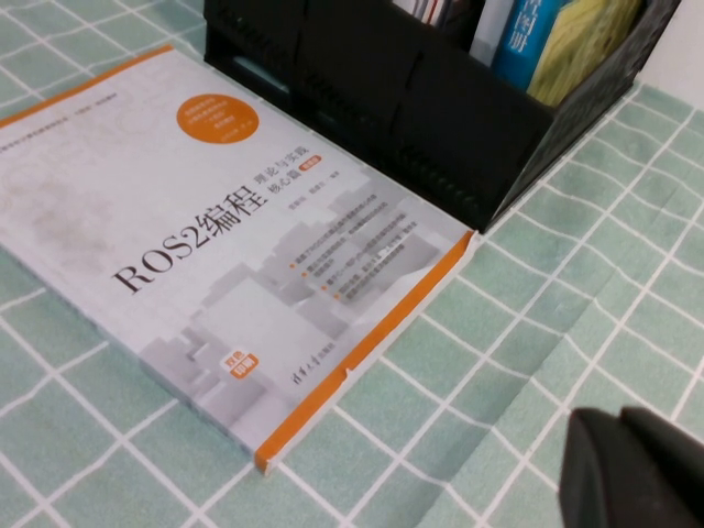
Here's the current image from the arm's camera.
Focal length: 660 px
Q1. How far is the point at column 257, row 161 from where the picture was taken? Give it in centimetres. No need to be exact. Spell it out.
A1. Forty-two centimetres

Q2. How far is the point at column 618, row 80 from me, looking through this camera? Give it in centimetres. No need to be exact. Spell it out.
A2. Forty-nine centimetres

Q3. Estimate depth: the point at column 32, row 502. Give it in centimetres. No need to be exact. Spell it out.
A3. Twenty-seven centimetres

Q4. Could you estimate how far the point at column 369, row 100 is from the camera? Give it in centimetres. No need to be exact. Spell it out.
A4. Forty-two centimetres

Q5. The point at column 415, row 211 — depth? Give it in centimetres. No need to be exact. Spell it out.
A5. Forty centimetres

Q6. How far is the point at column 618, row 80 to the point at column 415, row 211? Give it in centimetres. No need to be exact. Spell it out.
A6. Twenty-one centimetres

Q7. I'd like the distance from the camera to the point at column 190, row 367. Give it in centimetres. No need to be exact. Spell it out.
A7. Thirty-one centimetres

